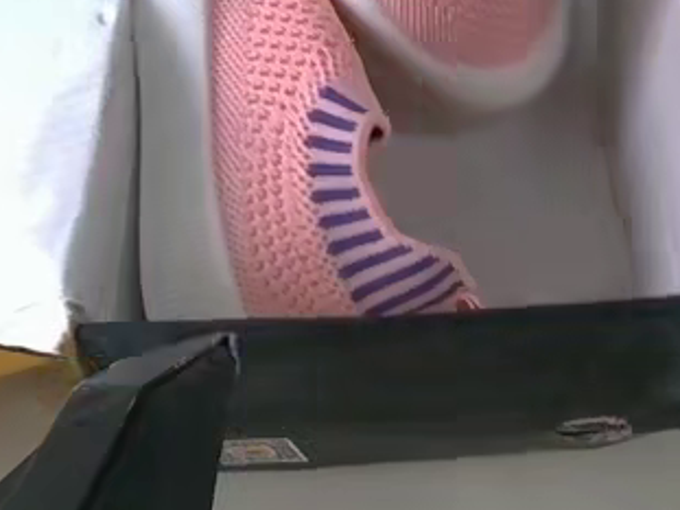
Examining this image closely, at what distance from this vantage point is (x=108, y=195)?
0.177 meters

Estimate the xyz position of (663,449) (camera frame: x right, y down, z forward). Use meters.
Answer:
(0.087, 0.052, 0.220)

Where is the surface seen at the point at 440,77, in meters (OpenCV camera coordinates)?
(0.025, -0.043, 0.214)

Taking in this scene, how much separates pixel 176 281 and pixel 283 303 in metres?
0.022

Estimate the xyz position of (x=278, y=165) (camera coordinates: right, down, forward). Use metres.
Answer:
(-0.012, -0.019, 0.188)

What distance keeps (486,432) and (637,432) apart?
39mm

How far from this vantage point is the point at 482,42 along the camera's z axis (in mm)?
211

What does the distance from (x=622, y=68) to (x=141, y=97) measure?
0.404ft

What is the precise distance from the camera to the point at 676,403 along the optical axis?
0.183 meters

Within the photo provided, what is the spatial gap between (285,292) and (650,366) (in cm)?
7.7

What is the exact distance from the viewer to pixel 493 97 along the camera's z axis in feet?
0.715

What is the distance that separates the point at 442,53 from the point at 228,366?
0.129 meters

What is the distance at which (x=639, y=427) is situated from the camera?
19.7 cm

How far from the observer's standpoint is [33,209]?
0.172 metres

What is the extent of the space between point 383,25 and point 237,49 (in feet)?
0.115

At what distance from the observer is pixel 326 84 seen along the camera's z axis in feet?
0.634

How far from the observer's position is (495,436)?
0.195m

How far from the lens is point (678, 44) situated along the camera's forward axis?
0.192 metres
